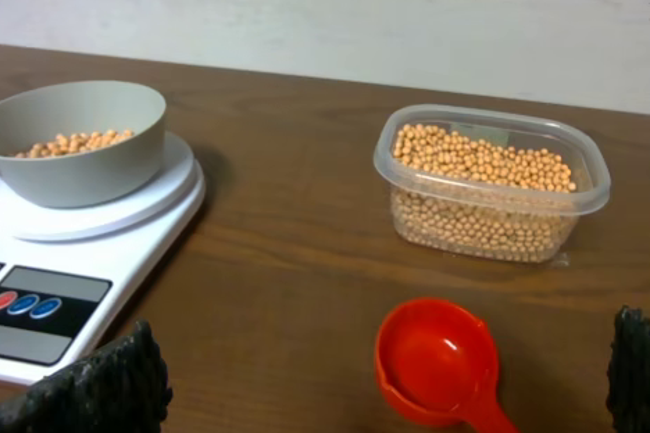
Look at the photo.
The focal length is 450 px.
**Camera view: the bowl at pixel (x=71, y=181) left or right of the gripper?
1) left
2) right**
1

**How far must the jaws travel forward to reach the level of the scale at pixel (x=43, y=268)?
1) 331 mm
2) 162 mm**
2

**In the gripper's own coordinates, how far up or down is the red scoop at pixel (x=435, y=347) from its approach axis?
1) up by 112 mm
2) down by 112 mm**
2

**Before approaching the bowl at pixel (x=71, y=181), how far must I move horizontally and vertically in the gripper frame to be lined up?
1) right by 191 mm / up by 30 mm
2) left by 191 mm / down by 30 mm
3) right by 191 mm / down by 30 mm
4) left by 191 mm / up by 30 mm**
2

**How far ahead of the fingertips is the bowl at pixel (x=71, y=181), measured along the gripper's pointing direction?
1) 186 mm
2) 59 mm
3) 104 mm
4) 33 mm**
1

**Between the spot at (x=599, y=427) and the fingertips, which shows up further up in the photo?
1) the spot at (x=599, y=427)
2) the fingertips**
2

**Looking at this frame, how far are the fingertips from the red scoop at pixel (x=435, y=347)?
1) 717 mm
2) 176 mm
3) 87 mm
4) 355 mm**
2

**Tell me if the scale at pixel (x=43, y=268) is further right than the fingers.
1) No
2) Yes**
1

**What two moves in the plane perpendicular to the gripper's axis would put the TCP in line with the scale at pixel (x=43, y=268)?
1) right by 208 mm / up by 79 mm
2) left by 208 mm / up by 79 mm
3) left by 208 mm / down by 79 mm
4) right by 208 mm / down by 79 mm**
3

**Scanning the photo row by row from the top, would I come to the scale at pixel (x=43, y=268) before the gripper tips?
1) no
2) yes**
2

